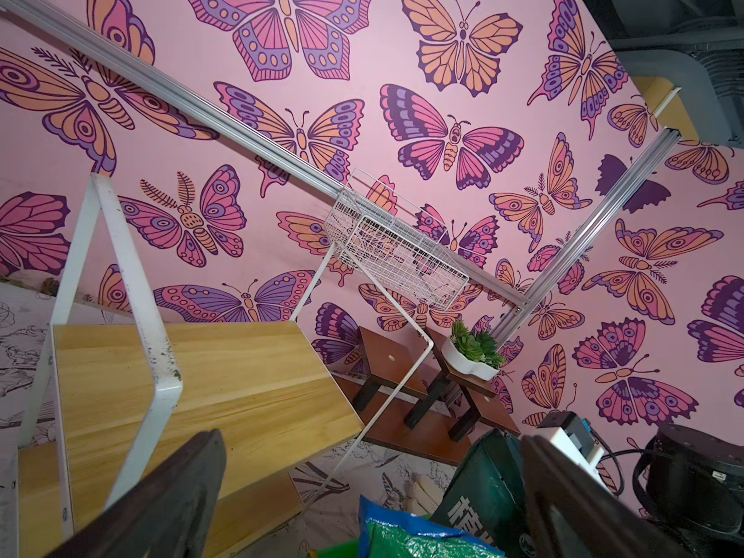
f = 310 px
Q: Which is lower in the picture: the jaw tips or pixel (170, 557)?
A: pixel (170, 557)
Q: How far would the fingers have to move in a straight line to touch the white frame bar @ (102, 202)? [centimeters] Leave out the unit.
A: 24.1
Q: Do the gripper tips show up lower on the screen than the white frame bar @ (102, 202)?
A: yes
